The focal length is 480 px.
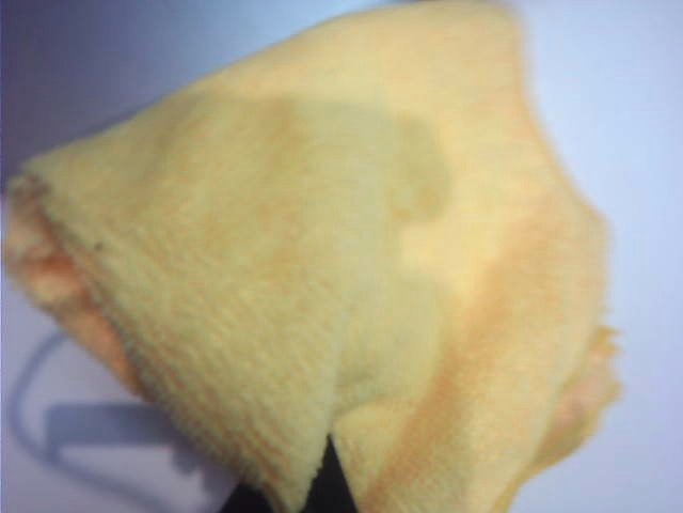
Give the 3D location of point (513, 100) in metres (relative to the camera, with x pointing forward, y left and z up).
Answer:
(0.171, -0.058, 0.054)

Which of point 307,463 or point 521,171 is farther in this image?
point 521,171

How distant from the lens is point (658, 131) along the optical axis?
0.179m

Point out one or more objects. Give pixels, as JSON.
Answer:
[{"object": "rag", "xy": [352, 268]}]

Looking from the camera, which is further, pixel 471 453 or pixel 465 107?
pixel 465 107

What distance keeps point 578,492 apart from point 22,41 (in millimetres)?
246

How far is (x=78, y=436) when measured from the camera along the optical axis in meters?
0.177

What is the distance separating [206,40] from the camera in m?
0.155

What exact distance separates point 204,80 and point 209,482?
14.0 cm

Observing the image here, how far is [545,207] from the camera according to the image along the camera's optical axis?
0.544ft

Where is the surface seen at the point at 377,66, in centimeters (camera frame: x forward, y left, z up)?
(15.7, -1.0, 6.1)

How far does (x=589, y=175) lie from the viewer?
0.587ft

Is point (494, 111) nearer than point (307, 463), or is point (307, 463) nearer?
point (307, 463)

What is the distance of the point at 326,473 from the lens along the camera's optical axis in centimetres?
8.2

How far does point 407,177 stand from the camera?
0.159m

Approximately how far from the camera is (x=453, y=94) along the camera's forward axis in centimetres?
16.4

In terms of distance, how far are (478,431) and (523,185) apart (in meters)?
0.082
